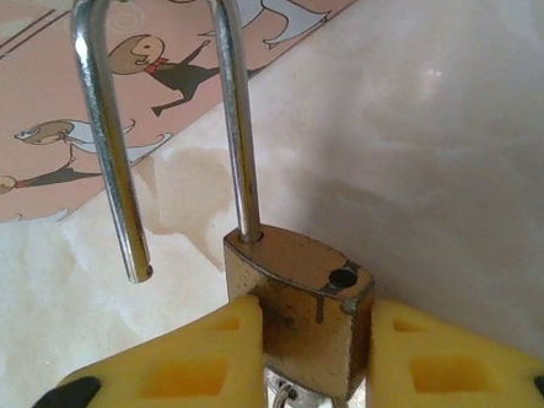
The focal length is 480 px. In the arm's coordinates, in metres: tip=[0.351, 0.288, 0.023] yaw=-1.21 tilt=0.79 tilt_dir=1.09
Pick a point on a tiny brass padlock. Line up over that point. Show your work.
Tiny brass padlock: at (316, 295)
Spot straight below the gripper: (319, 321)
Gap right in the picture ≈ 0.007 m
Gap up in the picture ≈ 0.008 m
Picture right, in the arm's axes = (cos(yaw), sin(yaw)) = (cos(-1.21), sin(-1.21)) = (0.353, -0.936)
Picture up, in the arm's axes = (-sin(yaw), cos(yaw)) = (0.936, 0.353)
Move = gap right × picture right + gap up × picture up = 0.007 × (0.353, -0.936) + 0.008 × (0.936, 0.353) = (0.010, -0.004) m
Target = tip + move = (0.351, 0.288) + (0.010, -0.004) = (0.361, 0.284) m
Length of the move = √(0.010² + (-0.004)²) = 0.011 m
Lined up before moving (within 0.02 m)? 0.011 < 0.02, so yes
